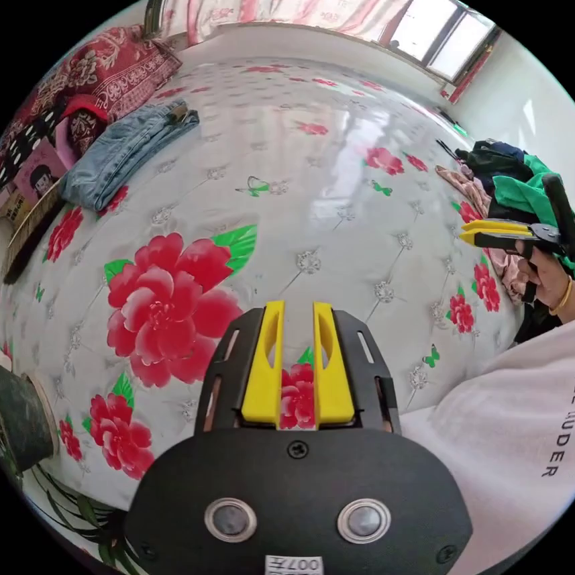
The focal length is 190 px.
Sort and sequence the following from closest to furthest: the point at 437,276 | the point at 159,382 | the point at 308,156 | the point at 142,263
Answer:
the point at 159,382 → the point at 142,263 → the point at 437,276 → the point at 308,156

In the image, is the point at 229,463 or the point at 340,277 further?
the point at 340,277

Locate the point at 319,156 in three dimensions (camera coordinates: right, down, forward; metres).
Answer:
(0.068, -0.304, 0.376)

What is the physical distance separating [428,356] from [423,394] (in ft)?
0.216

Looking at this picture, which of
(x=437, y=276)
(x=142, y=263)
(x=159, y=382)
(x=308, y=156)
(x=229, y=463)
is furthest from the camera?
(x=308, y=156)

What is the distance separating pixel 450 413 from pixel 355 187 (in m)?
0.490

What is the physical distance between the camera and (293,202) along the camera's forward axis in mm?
315

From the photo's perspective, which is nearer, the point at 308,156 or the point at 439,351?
the point at 439,351

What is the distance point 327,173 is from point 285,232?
0.189 meters

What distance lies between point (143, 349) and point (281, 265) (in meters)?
0.233

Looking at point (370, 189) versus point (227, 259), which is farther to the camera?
point (370, 189)

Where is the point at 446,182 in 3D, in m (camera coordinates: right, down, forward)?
(0.551, -0.391, 0.460)

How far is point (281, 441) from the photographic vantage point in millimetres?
45

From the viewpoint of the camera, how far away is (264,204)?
306 mm

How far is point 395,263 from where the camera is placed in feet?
0.992

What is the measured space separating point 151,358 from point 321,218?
0.340 meters

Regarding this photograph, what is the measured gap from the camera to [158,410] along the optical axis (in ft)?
0.610

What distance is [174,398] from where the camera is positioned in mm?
196

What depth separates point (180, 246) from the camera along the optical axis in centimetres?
26.3

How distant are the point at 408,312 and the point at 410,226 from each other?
19.8cm

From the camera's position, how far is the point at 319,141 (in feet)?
1.324

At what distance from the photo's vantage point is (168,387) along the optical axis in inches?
7.85

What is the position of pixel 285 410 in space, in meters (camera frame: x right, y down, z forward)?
(-0.005, 0.150, 0.201)
